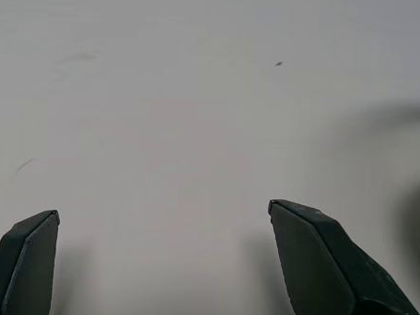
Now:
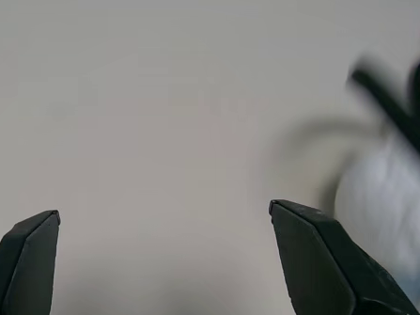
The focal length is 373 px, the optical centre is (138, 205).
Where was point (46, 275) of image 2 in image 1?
on the gripper
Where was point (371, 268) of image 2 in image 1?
on the gripper
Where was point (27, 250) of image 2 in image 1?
on the gripper
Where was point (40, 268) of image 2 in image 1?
on the gripper
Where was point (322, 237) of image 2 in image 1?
on the gripper
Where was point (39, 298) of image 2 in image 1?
on the gripper
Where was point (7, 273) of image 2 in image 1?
on the gripper
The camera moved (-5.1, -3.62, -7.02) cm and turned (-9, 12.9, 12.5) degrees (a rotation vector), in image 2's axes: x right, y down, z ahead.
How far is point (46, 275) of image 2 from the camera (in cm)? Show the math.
In image 1: it moves with the camera, so can't triangulate
Depth by eye ≈ 10.9 cm
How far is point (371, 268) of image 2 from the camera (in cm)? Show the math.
In image 1: it moves with the camera, so can't triangulate
Depth by eye ≈ 8.2 cm
